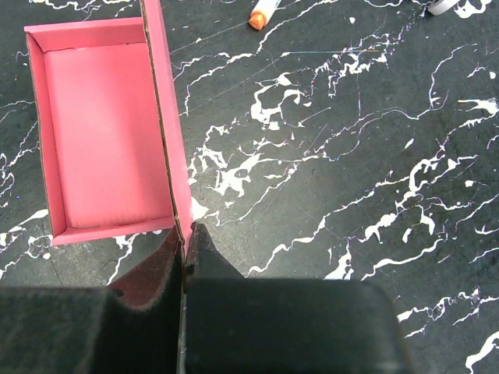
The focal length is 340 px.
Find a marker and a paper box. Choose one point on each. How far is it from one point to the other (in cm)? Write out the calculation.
Marker: pixel (259, 19), depth ≈ 23.0 cm
Paper box: pixel (111, 148), depth ≈ 21.8 cm
Offset across the image ≈ 13.2 cm
Depth offset = 23.0 - 21.8 = 1.2 cm
Distance = √(offset across the image² + depth offset²) = √(13.2² + 1.2²) = 13.3 cm
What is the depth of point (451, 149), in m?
0.259
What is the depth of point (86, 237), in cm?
20.6
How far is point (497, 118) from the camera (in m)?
0.267
